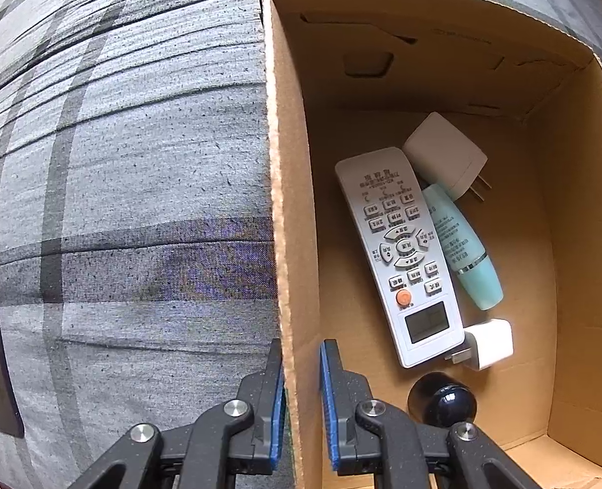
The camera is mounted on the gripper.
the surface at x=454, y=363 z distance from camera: 6.7 inches
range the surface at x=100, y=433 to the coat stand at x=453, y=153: no coat stand in view
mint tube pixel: x=462, y=248
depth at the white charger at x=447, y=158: 6.9 inches
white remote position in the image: x=397, y=253
